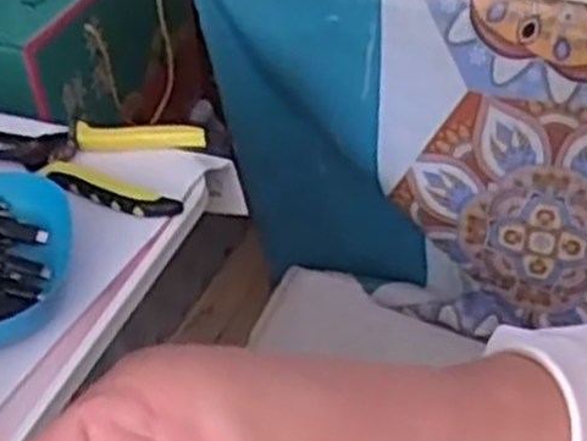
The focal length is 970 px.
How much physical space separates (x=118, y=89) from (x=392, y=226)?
0.32m

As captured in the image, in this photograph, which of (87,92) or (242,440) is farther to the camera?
(87,92)

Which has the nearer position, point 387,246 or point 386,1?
point 386,1

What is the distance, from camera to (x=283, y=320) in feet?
3.42

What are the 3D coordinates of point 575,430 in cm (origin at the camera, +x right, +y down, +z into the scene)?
(7.8, 5.8, 26.3)

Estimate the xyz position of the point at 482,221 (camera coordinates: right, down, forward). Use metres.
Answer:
(0.175, 0.001, 0.885)

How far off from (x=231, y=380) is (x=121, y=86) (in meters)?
0.85

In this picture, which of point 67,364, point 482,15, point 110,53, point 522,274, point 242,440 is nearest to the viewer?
point 242,440

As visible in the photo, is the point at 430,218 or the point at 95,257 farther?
the point at 430,218

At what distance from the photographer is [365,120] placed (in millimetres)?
879

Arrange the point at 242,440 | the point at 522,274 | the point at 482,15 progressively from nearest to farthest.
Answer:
the point at 242,440 → the point at 482,15 → the point at 522,274

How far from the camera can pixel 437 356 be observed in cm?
101.8

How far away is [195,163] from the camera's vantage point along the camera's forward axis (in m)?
0.64

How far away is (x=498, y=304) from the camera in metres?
0.99

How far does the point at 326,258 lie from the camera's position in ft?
3.52

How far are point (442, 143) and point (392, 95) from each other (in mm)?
62

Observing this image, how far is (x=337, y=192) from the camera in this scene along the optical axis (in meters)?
1.00

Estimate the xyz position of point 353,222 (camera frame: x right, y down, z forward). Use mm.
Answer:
(64, 3, 1028)

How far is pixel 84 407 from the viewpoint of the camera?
0.698ft

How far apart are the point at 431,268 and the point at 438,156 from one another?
0.613ft

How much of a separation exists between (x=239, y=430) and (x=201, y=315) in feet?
3.51

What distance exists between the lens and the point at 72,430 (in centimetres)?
21.1

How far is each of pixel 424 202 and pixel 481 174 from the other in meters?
0.06
